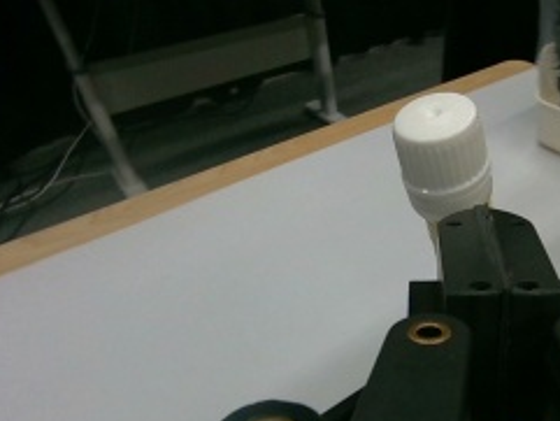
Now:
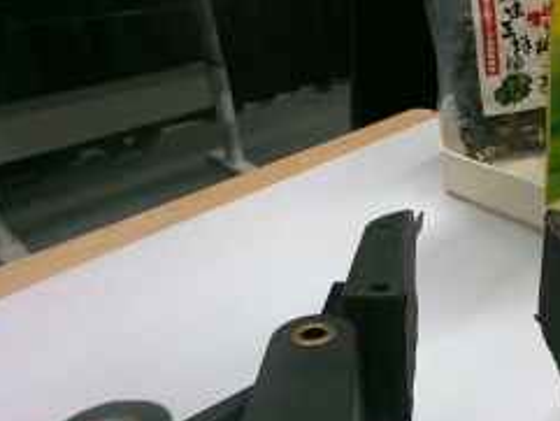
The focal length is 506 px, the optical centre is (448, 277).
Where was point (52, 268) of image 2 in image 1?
[178, 200]
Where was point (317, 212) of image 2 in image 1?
hidden
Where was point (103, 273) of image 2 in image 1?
[220, 206]
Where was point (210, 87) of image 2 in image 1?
[309, 38]
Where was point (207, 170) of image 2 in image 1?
[303, 121]
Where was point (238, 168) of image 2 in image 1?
[331, 119]
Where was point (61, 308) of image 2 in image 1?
[187, 234]
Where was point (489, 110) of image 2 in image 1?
out of view
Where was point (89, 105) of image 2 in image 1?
[202, 56]
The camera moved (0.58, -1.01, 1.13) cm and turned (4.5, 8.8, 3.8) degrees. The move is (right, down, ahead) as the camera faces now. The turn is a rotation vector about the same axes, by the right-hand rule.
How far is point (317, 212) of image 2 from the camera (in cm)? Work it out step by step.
Same point in image 1: hidden, so can't triangulate
Depth ≈ 48.5 cm
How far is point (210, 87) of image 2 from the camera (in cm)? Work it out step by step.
Same point in image 1: (309, 38)
Lens distortion: small
With the camera's turn undone = (309, 38) rotated by (-4.5, -8.8, -3.8) degrees = (212, 85)
Shift in x = 212 - 210 = 2 px, too small to triangulate
Depth ≈ 177.7 cm
